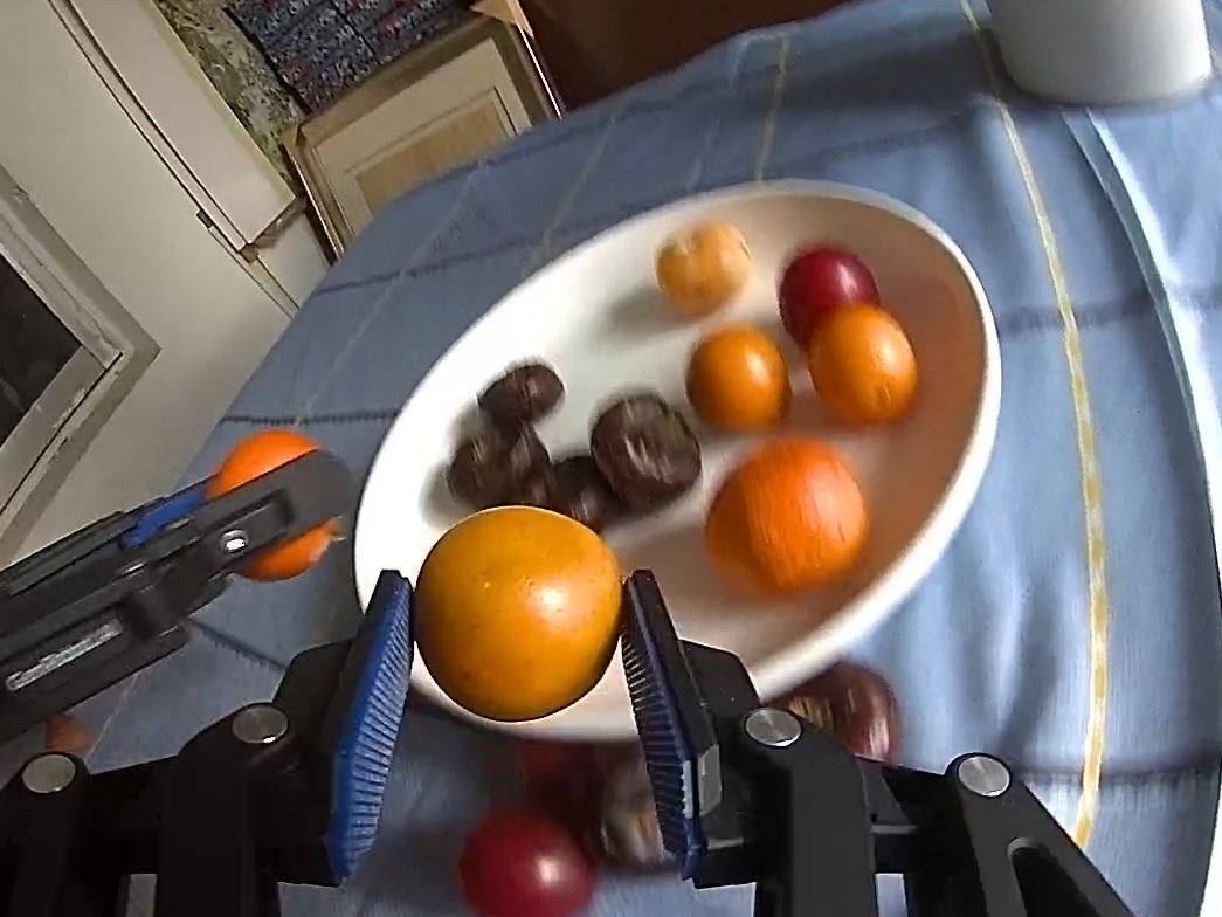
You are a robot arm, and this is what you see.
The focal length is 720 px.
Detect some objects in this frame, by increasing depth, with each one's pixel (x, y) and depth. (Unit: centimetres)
dark brown chestnut: [849, 702]; 15.5 cm
dark brown chestnut: [646, 449]; 23.3 cm
dark brown chestnut: [490, 464]; 28.7 cm
dark brown chestnut: [526, 392]; 31.0 cm
white plate: [596, 314]; 35.6 cm
wooden picture frame: [481, 83]; 120.9 cm

